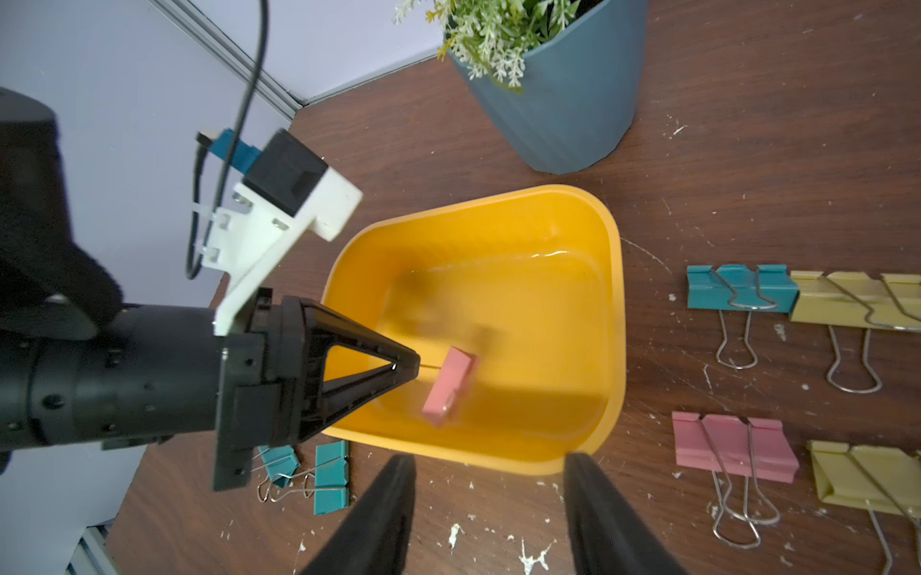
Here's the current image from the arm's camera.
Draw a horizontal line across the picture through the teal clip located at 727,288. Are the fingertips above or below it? Below.
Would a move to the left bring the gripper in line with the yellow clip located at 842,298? Nope.
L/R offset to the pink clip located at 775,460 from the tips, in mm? Right: 146 mm.
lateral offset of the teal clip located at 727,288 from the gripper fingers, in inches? Right: 5.9 in.
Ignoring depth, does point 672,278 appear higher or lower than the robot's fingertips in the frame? Higher.
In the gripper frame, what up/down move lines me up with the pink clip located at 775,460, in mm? Down: 53 mm.
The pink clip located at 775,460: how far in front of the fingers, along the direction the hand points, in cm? 4.5 cm.
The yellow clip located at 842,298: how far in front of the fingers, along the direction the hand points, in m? 0.089 m.
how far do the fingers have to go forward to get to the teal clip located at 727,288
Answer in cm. 11.5 cm.
